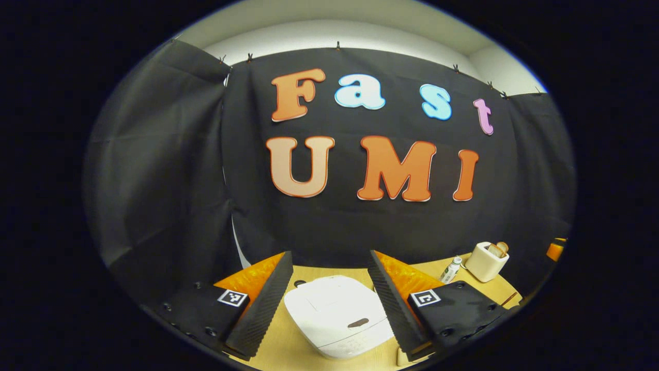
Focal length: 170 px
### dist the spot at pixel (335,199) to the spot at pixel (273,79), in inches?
30

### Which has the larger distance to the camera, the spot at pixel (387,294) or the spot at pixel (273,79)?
spot at pixel (273,79)

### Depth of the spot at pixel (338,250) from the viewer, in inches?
32

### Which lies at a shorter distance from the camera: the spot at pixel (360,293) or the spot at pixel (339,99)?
spot at pixel (360,293)

